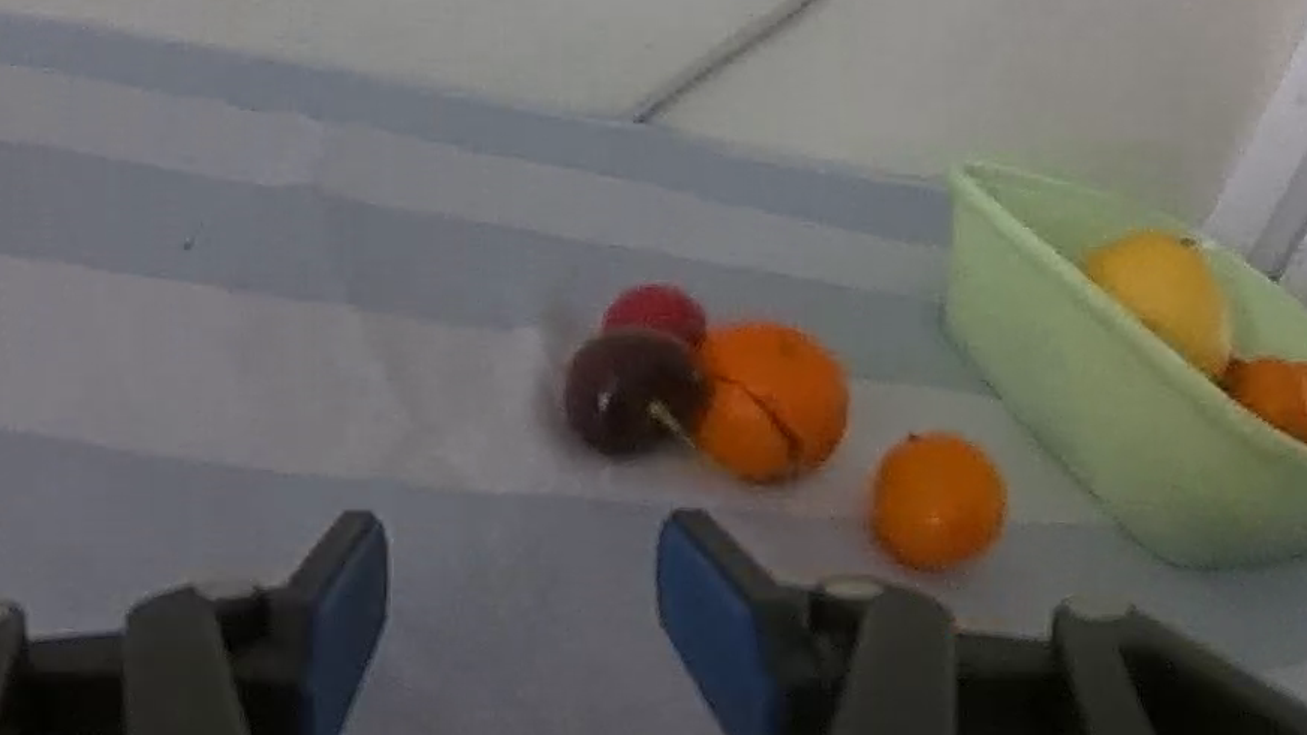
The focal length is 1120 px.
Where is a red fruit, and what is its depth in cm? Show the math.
Pixel: (659, 307)
Edge pixels: (612, 303), (706, 321)
Apparent span = √((706 - 612)² + (321 - 303)²) = 96 px
Real span ≈ 2.3 cm
Distance = focal length × real span / apparent span = 1120 × 2.3 / 96 = 26.8 cm
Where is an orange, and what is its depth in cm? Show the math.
Pixel: (776, 409)
Edge pixels: (766, 482), (777, 325)
Apparent span = √((777 - 766)² + (482 - 325)²) = 157 px
Real span ≈ 3.5 cm
Distance = focal length × real span / apparent span = 1120 × 3.5 / 157 = 25.0 cm
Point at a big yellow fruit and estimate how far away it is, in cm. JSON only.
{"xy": [1158, 273], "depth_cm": 31.8}
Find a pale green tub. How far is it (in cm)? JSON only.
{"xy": [1207, 482], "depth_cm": 25.2}
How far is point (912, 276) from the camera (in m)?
0.402
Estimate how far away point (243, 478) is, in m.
0.195
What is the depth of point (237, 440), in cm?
20.3
